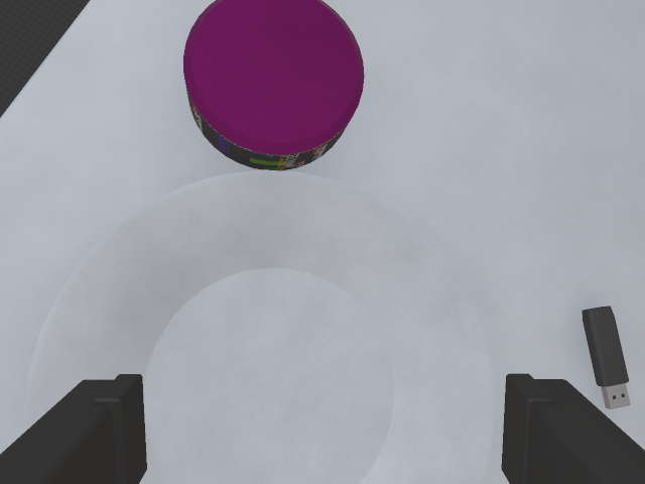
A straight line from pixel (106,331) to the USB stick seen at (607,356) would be 25.1 cm long.
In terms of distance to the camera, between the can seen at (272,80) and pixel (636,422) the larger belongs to pixel (636,422).
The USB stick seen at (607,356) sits 28.6 cm from the camera.
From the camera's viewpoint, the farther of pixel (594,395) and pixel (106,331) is pixel (594,395).
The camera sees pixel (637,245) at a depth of 30.9 cm.
